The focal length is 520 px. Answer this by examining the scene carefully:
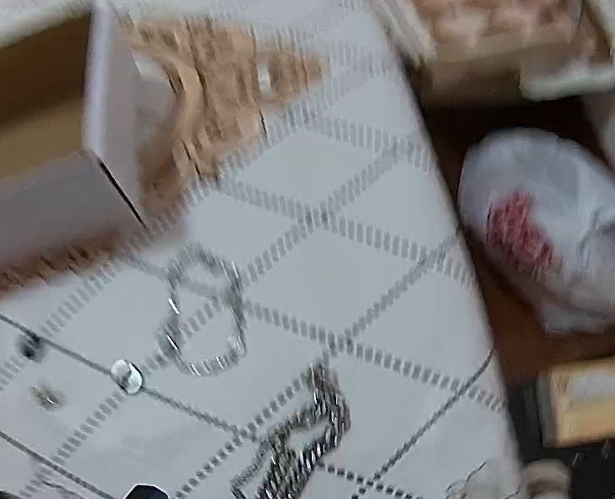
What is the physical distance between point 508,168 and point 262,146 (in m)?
0.47

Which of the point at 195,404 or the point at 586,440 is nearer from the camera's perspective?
the point at 195,404

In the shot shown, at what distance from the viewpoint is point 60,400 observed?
242mm

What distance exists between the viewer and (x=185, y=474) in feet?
0.74

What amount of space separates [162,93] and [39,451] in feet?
0.72

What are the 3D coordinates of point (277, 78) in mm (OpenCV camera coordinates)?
(-21, -106, 313)

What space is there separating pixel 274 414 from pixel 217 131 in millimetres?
164

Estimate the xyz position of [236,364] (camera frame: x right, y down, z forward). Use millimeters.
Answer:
(-35, 54, 246)

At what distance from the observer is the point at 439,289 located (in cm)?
25.5

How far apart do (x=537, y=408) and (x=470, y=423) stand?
44.4 cm

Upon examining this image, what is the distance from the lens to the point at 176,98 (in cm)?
31.1

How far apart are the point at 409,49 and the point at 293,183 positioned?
16.74 inches

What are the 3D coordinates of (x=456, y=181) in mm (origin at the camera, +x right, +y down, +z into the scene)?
(215, -105, 743)

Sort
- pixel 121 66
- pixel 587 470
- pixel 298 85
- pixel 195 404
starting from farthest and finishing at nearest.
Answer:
pixel 587 470 > pixel 298 85 > pixel 121 66 > pixel 195 404

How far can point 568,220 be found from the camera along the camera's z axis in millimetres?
557

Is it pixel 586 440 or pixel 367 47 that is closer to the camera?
pixel 367 47

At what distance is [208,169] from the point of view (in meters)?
0.29

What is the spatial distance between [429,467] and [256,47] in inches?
10.69

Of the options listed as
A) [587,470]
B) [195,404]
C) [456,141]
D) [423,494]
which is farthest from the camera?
[456,141]

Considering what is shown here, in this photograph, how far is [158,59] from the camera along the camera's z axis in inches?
12.85

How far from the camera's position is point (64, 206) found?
0.780 ft

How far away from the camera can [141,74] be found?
32.2 cm

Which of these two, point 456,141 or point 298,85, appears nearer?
point 298,85
